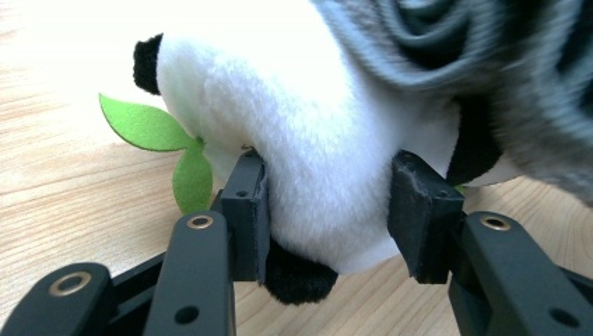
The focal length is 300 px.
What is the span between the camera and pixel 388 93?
88mm

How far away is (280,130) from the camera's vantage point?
3.35 inches

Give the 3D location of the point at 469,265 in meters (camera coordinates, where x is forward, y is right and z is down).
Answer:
(0.065, 0.037, 0.021)

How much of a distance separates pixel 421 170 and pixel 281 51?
0.051 m

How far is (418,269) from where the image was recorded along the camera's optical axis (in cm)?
7.5

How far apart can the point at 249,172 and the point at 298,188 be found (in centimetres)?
1.5

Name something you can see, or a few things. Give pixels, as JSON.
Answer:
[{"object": "green felt leaf", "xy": [164, 147]}]

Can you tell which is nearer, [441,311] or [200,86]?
[200,86]

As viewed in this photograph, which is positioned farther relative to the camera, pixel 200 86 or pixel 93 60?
pixel 93 60

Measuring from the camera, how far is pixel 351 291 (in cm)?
15.5

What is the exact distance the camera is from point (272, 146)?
0.087 metres

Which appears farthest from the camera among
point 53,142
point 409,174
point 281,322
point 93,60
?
point 93,60

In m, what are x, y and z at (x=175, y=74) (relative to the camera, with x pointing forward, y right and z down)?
(0.099, -0.040, -0.031)

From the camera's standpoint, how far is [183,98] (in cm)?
10.4

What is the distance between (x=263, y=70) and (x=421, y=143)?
0.054 metres

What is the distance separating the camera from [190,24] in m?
0.091

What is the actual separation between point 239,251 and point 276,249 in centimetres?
2.3

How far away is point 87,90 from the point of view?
0.186 metres
